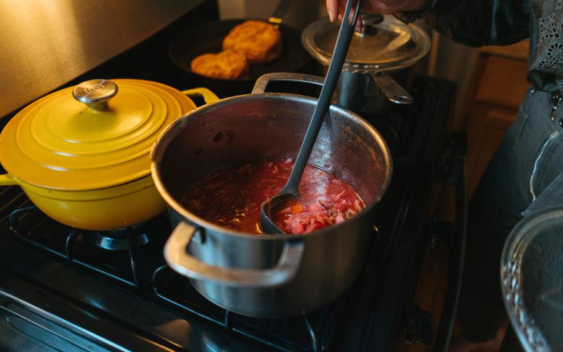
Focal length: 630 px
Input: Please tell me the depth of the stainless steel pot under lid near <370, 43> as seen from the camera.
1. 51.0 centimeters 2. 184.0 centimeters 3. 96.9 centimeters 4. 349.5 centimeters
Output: 3. 96.9 centimeters
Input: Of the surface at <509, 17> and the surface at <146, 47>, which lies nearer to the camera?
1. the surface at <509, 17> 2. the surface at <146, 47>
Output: 1. the surface at <509, 17>
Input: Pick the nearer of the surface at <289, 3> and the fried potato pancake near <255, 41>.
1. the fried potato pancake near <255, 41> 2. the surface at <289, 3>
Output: 1. the fried potato pancake near <255, 41>
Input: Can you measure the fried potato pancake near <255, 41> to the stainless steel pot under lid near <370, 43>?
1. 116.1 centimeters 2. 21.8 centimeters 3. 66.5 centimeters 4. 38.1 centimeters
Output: 2. 21.8 centimeters
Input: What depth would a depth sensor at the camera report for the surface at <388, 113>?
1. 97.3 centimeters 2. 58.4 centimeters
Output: 1. 97.3 centimeters
